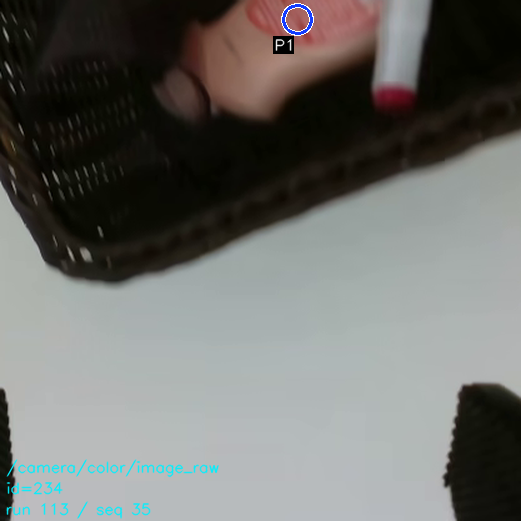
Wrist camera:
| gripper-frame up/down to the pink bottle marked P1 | Up 3.4 cm. |
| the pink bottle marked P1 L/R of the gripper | Right. |
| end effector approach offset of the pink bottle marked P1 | 20.0 cm. |
